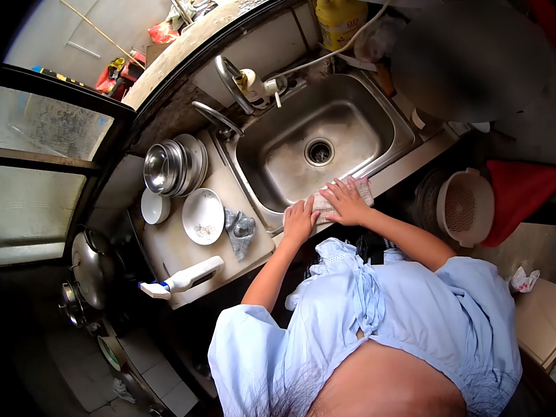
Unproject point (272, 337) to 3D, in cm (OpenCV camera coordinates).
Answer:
(-1.0, 16.6, 24.0)

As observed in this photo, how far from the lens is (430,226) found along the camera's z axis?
52.0 cm

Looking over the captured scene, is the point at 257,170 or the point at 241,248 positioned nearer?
the point at 241,248

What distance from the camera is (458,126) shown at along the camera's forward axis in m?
0.379

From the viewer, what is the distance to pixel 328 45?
0.493 meters

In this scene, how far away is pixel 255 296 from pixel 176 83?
0.563m

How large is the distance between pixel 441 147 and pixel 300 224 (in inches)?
18.24

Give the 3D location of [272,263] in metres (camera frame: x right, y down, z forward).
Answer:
(-0.014, 0.117, 0.442)

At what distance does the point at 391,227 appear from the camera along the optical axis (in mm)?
402

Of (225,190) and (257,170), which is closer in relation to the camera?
(225,190)

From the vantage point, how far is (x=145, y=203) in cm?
70.2

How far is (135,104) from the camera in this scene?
0.513 m

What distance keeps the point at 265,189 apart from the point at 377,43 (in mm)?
620

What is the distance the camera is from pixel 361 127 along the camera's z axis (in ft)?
2.286

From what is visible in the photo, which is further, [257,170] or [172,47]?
[257,170]

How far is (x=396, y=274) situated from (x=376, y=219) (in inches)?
8.25

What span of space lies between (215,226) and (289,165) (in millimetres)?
351

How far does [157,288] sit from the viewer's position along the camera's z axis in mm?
413

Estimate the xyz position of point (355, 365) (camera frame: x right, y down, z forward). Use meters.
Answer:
(0.073, 0.158, 0.161)

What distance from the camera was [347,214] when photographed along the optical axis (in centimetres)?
49.6

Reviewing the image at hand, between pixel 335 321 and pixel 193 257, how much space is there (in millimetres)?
589
